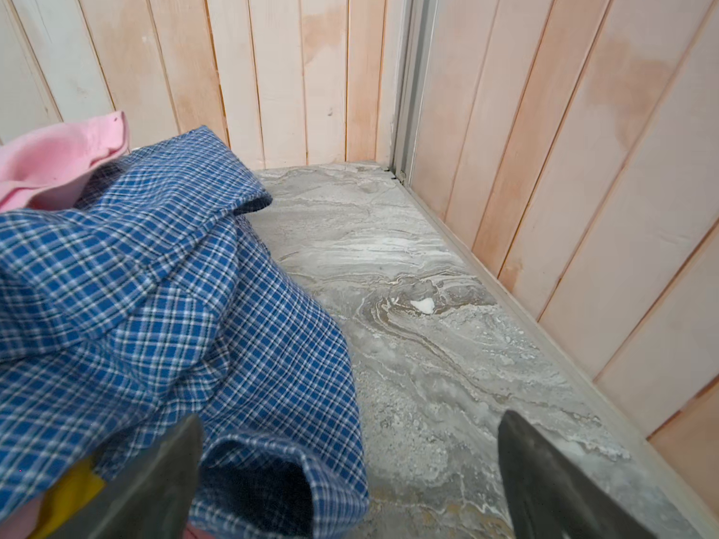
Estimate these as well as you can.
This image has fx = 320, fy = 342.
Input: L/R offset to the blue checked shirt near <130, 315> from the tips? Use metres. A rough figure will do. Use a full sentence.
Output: The lateral move that lines the hand up with the blue checked shirt near <130, 315> is 0.08 metres to the left.
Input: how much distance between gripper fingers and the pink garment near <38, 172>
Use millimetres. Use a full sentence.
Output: The pink garment near <38, 172> is located 199 millimetres from the end effector's fingertips.
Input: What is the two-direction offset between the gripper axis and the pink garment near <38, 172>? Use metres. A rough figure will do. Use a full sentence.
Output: In the gripper frame, pointing the fingers straight at the pink garment near <38, 172> calls for a shift of 0.16 metres to the left and 0.04 metres up.
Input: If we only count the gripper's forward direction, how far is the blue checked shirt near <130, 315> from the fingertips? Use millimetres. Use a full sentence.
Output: Only counting the approach direction, the blue checked shirt near <130, 315> is forward of the fingertip plane by 40 millimetres.
